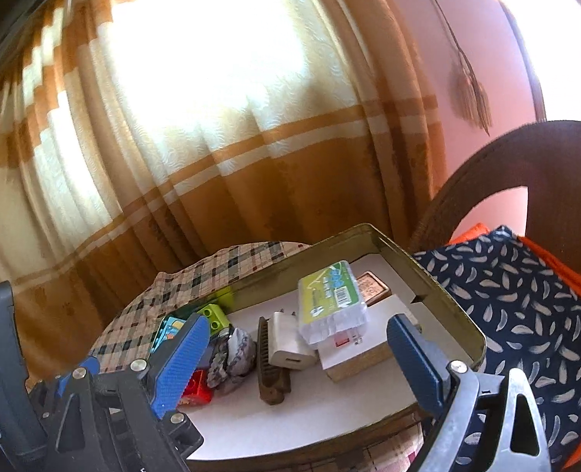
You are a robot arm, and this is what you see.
Ranking the small brown tile at <372, 287> and the point at <189, 137> by distance from the camera, which comes out farther? Use a full sentence.
From the camera's viewpoint, the farther of the small brown tile at <372, 287> and the point at <189, 137> is the point at <189, 137>.
What's the range from the camera to the point at <331, 128>? Use a full sentence.
The depth of the point at <331, 128> is 0.507 meters.
Please report the distance between the lens and the point at <218, 355>. Use a full sentence.
Measured from the camera, the point at <218, 355> is 0.199 meters away.
How far is the brown brush at <270, 366> from me, looking through this camera? Use a full sentence.
The image puts the brown brush at <270, 366> at a depth of 0.182 meters.
Of the two, the white charger at <289, 343> and the white box at <356, 355>, which is closest to the camera? Use a full sentence.
Measured from the camera, the closer of the white charger at <289, 343> and the white box at <356, 355> is the white box.
How far does the camera sit from the point at <483, 242>? Use a full sentence.
Looking through the camera, the point at <483, 242> is about 0.308 meters away.
